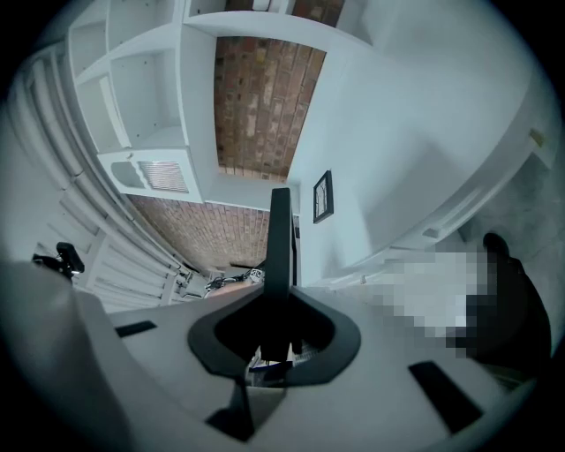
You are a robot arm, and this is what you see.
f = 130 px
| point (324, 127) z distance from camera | 48.4 cm. |
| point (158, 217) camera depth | 135.8 cm. |
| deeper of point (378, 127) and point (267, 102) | Point (267, 102). |
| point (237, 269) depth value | 262.5 cm. |
